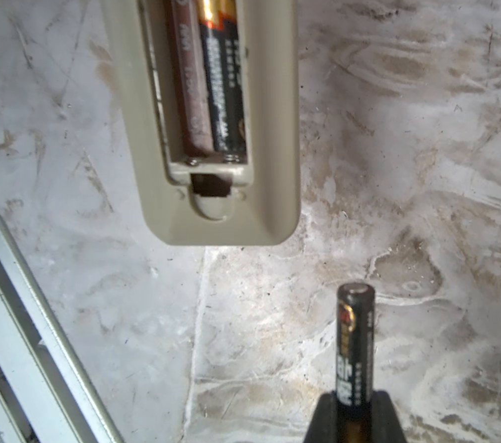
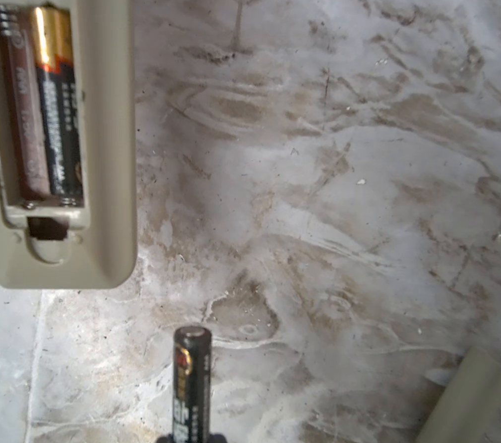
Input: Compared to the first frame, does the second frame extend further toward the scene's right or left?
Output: Right
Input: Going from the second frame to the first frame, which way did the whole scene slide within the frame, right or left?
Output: Right
